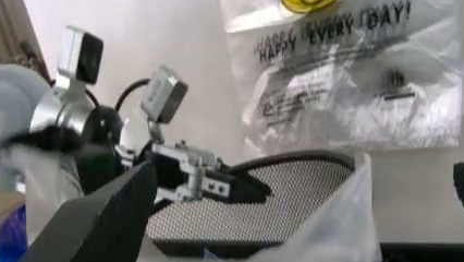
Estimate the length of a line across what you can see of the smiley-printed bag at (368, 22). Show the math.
Physical size ≈ 32.2 cm
Endpoints: (225, 28), (457, 19)
Size in the image = √((457 − 225)² + (28 − 19)²) = 232 px
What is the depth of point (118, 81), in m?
0.792
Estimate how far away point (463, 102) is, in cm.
40.5
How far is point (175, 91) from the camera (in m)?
0.374
